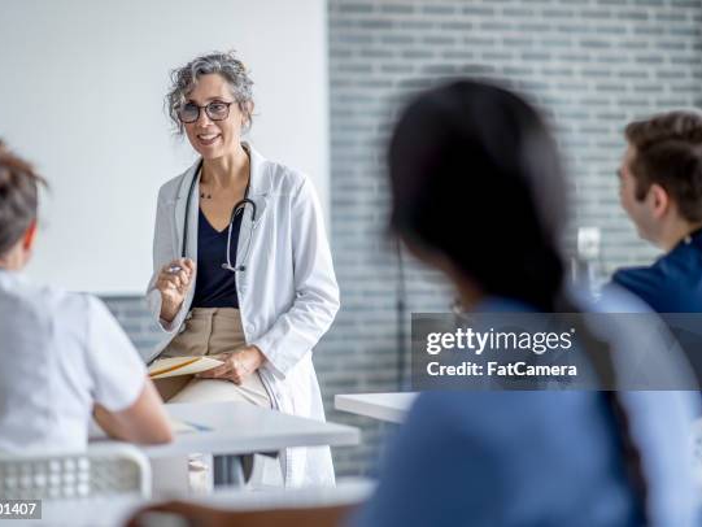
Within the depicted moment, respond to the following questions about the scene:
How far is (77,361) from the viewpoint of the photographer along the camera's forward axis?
6.73 ft

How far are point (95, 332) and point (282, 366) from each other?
5.09ft

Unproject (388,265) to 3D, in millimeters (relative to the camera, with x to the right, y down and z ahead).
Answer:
(39, 2, 1308)

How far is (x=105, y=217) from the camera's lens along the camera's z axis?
5471 mm

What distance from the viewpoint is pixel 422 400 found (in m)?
1.15

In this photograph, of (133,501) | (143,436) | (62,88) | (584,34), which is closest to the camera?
(133,501)

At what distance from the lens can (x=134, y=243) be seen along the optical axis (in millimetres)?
5511

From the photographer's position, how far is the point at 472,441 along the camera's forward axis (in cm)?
109

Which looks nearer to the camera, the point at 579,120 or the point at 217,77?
the point at 217,77

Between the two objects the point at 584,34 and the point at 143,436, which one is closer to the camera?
the point at 143,436

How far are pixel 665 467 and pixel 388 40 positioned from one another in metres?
5.20

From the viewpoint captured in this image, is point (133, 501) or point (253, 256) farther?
point (253, 256)

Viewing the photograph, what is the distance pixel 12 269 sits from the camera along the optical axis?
2.11 meters

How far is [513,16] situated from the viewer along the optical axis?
6.45 metres

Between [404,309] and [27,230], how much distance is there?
13.9 feet

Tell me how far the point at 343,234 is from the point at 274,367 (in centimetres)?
259

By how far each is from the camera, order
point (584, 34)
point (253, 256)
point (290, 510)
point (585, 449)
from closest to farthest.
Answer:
point (585, 449)
point (290, 510)
point (253, 256)
point (584, 34)

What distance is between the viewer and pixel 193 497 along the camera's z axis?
64.3 inches

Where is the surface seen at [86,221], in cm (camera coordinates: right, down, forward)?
(-116, -18, 545)

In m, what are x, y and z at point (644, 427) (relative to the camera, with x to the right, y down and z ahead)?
(0.27, 0.15, 1.17)

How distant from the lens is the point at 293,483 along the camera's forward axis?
11.7 feet

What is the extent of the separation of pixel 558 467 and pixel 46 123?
4.64m

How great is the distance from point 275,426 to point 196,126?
4.57ft
